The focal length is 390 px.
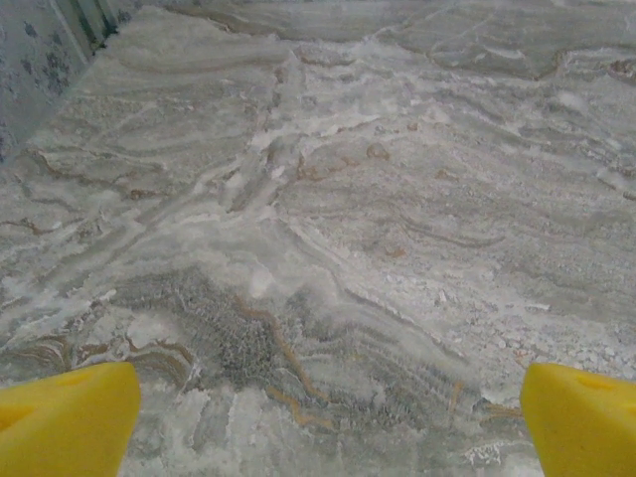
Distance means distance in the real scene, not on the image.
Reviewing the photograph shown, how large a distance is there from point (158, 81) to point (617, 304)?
32.5cm

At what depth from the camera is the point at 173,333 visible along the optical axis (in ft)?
0.558

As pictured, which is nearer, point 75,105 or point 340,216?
point 340,216

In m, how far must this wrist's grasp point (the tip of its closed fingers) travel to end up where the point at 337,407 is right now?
0.062

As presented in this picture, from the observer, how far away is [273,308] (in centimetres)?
17.5

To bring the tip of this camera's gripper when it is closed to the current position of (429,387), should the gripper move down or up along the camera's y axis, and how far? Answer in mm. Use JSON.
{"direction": "down", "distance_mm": 22}

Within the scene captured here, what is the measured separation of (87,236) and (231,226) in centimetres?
7.8

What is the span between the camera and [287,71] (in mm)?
300

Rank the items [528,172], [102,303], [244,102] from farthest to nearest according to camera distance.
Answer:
[244,102]
[528,172]
[102,303]

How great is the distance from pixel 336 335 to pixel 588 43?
0.313 meters

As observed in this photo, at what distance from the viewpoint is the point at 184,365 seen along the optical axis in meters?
0.161

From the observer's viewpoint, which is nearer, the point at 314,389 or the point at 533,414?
the point at 533,414

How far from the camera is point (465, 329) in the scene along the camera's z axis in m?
0.165

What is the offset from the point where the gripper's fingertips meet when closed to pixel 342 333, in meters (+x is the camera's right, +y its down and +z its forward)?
(0.007, 0.005, 0.074)

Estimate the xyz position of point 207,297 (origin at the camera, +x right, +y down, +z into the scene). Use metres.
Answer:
(-0.054, 0.027, 0.180)

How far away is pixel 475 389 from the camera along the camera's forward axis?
0.149 meters

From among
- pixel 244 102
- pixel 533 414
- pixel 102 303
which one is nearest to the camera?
pixel 533 414

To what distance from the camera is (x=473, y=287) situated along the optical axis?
0.177m

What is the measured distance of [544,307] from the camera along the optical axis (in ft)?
0.553

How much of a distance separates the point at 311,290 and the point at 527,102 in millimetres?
200

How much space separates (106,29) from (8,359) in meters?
0.374

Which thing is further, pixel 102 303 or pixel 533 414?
pixel 102 303

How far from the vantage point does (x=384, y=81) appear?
0.283 meters

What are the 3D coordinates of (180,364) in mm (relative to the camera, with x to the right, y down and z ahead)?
(-59, 52, 162)

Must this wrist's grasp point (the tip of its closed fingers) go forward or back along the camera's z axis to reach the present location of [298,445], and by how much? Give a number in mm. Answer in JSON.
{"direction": "forward", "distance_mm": 48}

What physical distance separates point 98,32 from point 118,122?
0.211 metres

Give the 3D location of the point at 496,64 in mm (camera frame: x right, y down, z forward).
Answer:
(131, -132, 291)
